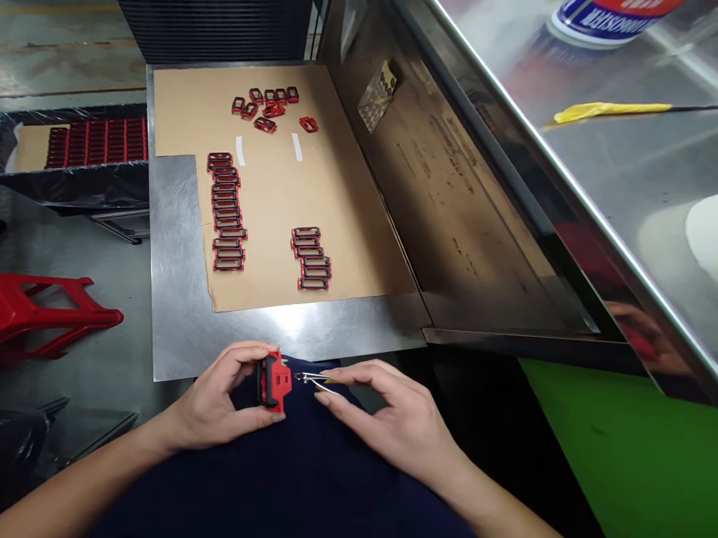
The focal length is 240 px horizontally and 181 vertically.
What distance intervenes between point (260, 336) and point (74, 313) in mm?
1095

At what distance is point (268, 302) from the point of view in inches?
18.49

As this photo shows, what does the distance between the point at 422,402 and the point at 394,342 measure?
320 mm

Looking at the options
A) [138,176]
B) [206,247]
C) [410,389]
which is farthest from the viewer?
[138,176]

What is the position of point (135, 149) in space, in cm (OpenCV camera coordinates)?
(-71.3, -53.4, 57.1)

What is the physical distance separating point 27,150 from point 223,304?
96.1 cm

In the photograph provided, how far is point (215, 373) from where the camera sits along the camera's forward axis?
0.194 metres

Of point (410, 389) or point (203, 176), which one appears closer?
point (410, 389)

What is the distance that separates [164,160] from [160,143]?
2.81 inches

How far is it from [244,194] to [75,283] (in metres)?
1.211

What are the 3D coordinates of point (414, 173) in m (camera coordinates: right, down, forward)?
(0.100, -0.253, 0.532)

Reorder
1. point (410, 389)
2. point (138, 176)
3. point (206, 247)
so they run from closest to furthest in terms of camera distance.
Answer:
point (410, 389)
point (206, 247)
point (138, 176)

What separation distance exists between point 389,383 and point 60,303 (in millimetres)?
1825

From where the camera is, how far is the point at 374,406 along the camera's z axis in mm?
240

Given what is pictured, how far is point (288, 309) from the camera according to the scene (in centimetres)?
48.0

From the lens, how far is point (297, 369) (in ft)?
1.353

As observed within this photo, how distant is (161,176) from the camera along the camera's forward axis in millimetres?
453

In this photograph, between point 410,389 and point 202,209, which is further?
point 202,209

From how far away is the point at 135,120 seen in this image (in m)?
0.588

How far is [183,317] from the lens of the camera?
1.317 feet

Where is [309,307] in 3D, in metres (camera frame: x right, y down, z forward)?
(-0.103, 0.109, 0.501)

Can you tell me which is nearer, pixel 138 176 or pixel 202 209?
pixel 202 209

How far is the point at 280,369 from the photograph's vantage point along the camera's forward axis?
0.721 ft
